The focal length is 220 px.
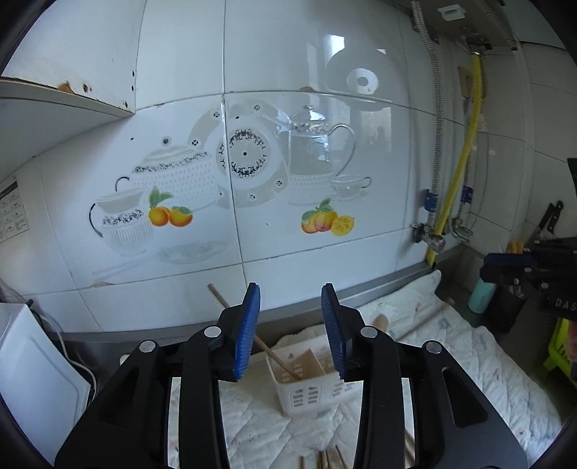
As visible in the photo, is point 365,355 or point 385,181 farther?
point 385,181

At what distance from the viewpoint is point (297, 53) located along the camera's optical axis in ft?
0.80

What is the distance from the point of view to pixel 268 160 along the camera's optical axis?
295 mm

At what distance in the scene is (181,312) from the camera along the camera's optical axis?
0.34 metres

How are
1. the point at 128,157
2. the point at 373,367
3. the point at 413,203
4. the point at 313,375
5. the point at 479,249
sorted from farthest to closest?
the point at 479,249
the point at 413,203
the point at 313,375
the point at 128,157
the point at 373,367

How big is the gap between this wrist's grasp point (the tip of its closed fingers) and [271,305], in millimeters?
282

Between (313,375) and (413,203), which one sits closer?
(313,375)

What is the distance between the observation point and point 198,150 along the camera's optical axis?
0.26 metres

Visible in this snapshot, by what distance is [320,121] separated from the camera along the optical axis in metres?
0.30

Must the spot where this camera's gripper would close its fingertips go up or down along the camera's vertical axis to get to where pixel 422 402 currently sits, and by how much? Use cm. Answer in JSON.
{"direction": "down", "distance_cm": 2.2}

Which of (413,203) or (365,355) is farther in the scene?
(413,203)

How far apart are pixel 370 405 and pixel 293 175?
0.986ft

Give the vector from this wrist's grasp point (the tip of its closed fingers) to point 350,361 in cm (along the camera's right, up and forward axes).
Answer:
(2.2, -1.2, -6.0)

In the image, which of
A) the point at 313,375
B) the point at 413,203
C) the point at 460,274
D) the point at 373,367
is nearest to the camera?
the point at 373,367

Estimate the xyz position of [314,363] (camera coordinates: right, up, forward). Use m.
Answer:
(0.034, -0.186, 0.278)

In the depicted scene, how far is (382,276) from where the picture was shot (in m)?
0.46

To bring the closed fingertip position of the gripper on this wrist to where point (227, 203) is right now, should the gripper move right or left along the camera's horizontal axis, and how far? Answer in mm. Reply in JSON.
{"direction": "left", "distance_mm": 88}

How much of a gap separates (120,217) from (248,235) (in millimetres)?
199

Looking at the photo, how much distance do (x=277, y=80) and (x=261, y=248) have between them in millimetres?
251

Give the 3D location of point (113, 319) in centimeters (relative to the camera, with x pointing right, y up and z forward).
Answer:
(-33.6, -16.3, 29.8)

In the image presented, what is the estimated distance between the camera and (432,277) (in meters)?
0.48

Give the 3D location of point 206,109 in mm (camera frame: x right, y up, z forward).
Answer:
(-109, 160, 241)

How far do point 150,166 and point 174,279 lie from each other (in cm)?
17.6

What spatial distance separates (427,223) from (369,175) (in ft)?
0.61

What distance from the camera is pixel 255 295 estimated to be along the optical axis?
112mm

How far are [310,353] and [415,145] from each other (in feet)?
1.37

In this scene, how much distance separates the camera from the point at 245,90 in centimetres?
24.7
